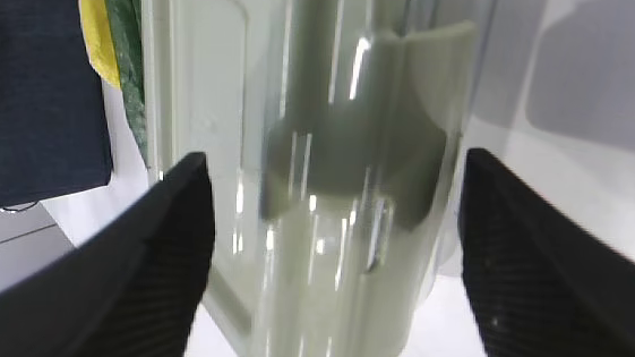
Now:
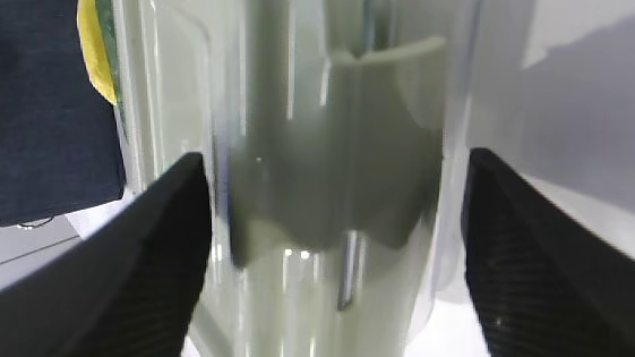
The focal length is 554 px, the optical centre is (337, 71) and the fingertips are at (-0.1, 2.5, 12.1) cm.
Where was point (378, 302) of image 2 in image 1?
[396, 266]
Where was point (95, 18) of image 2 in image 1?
[101, 0]
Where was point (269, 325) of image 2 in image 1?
[294, 285]
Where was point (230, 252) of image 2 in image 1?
[258, 221]
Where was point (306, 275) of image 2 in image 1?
[334, 240]
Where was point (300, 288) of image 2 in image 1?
[327, 251]
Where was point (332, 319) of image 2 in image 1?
[356, 280]
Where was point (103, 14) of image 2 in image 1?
out of view
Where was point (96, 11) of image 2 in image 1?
out of view
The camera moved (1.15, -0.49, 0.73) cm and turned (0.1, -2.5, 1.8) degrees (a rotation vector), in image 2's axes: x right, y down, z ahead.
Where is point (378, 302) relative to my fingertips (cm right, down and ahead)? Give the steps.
In image 1: (396, 266)
Lens distortion: small
Corrected for the turn = (396, 266) rotated by (-0.1, 2.5, -1.8) degrees = (427, 266)
Disparity in x = 427 - 378 = 49 px
Pixels from centre = 427 - 337 = 90 px
Depth = (focal length * move right - pixels from centre * move ahead) / disparity = (554 * 1.15 - 90 * 0.73) / 49 = (637.1 - 65.7) / 49 = 571.4 / 49 = 11.7 cm
Right of the camera = (x - centre x) * depth / focal length = (378 - 337) * 11.7 / 554 = 0.9 cm
Down from the camera = (y - centre y) * depth / focal length = (302 - 71) * 11.7 / 554 = 4.9 cm
From the fingertips = (right, down, depth) - fingertips = (0.9, 4.9, 11.7) - (-0.1, 2.5, 12.1) = (1.0, 2.4, -0.4) cm
If I closed now, would that point be between the fingertips? no
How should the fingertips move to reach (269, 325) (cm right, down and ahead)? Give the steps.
In image 1: (294, 285)
Lens distortion: small
Corrected for the turn = (294, 285) rotated by (-0.1, 2.5, -1.8) degrees = (325, 287)
Disparity in x = 325 - 269 = 56 px
Pixels from centre = 325 - 337 = -12 px
Depth = (focal length * move right - pixels from centre * move ahead) / disparity = (554 * 1.15 - (-12) * 0.73) / 56 = (637.1 - (-8.76)) / 56 = 645.86 / 56 = 11.5 cm
Right of the camera = (x - centre x) * depth / focal length = (269 - 337) * 11.5 / 554 = -1.4 cm
Down from the camera = (y - centre y) * depth / focal length = (325 - 71) * 11.5 / 554 = 5.3 cm
From the fingertips = (right, down, depth) - fingertips = (-1.4, 5.3, 11.5) - (-0.1, 2.5, 12.1) = (-1.3, 2.8, -0.6) cm
If I closed now, would that point be between the fingertips? no
